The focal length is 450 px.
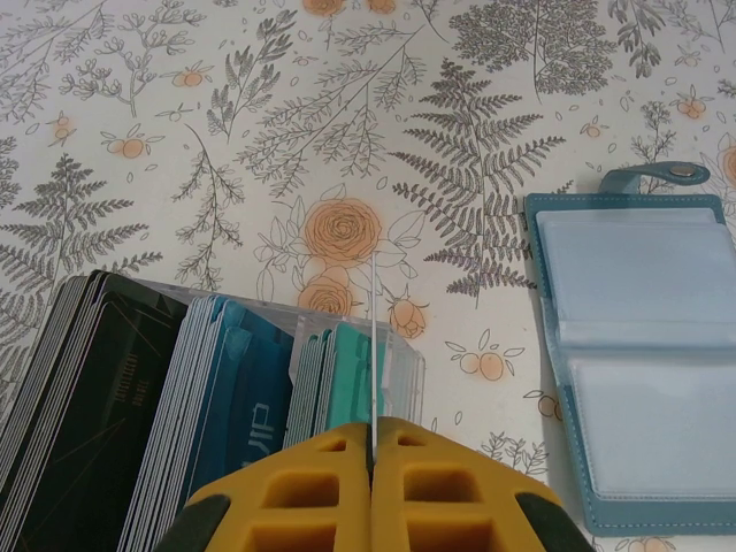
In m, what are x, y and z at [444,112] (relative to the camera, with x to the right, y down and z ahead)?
(0.048, -0.097, 0.267)

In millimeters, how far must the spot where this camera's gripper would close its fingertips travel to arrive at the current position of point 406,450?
18

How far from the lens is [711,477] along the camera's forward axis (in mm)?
184

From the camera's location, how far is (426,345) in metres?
0.212

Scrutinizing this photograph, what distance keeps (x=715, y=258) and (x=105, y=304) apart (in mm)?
270

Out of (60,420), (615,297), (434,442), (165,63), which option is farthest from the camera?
(165,63)

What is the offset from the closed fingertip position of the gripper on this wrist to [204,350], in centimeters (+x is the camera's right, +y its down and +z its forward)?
(-5.1, -1.2, 4.7)

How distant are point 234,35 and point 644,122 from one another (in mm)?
259

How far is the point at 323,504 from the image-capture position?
0.072 metres

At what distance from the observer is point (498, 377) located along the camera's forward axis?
0.207 metres

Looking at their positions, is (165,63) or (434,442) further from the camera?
(165,63)

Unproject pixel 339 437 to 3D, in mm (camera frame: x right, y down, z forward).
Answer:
(-4, 30, 83)

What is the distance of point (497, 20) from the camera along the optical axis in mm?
299

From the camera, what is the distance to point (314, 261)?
0.228 metres

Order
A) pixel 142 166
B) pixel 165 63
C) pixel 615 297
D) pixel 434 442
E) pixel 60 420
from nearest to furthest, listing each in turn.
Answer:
1. pixel 434 442
2. pixel 60 420
3. pixel 615 297
4. pixel 142 166
5. pixel 165 63

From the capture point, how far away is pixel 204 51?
283 mm

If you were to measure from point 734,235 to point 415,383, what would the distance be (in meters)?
0.192

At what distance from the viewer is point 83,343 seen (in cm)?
13.0

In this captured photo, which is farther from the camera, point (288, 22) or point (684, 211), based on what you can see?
point (288, 22)

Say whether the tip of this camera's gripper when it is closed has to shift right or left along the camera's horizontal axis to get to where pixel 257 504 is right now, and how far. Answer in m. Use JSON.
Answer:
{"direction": "left", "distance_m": 0.017}

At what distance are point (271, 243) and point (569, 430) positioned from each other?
162 mm

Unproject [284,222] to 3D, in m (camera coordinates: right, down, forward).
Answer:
(-0.041, -0.028, 0.236)

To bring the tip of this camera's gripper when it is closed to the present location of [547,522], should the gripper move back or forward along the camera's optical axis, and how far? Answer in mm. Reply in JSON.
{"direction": "back", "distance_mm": 37}

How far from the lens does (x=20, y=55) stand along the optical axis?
279mm

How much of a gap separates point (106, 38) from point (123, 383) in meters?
0.254

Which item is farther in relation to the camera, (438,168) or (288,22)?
(288,22)

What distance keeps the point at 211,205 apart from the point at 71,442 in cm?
14.3
